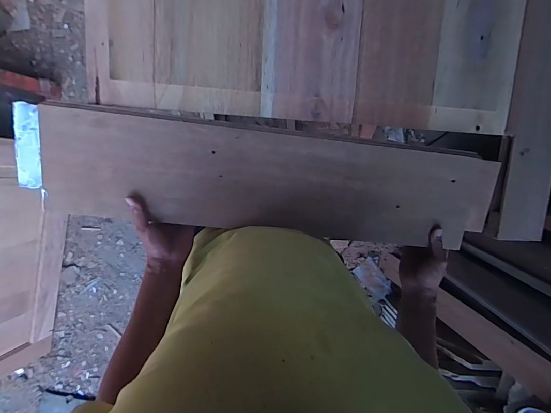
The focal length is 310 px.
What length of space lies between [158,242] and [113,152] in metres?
0.18

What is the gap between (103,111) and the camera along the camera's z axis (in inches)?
21.35

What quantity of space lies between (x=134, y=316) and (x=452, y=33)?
0.75 m

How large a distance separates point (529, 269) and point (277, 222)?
85.3 cm

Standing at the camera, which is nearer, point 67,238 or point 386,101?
point 386,101

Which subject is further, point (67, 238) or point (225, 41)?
point (67, 238)

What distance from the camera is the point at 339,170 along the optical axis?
57.7 cm

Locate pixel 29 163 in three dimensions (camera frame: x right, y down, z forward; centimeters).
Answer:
(-44.4, -7.7, 56.8)

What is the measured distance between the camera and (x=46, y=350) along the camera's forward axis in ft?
4.78

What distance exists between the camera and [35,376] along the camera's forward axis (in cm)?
150.2

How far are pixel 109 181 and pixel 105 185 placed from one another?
1.2 cm

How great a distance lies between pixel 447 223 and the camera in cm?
60.7

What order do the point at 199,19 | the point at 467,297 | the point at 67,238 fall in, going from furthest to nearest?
1. the point at 67,238
2. the point at 467,297
3. the point at 199,19

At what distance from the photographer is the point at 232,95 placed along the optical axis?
0.57 metres

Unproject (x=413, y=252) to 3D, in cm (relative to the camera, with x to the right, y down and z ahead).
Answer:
(27.5, 9.2, 61.1)

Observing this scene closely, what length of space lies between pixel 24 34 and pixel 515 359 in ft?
6.99

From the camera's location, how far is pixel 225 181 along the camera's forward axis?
0.57 meters

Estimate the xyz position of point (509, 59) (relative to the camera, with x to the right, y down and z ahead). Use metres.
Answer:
(0.441, -0.278, 0.575)

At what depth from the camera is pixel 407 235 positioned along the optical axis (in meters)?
0.61

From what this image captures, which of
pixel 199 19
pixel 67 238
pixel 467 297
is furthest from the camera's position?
pixel 67 238

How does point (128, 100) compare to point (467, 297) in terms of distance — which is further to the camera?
point (467, 297)

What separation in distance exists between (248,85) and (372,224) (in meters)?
0.35

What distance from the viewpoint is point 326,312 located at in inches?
12.47
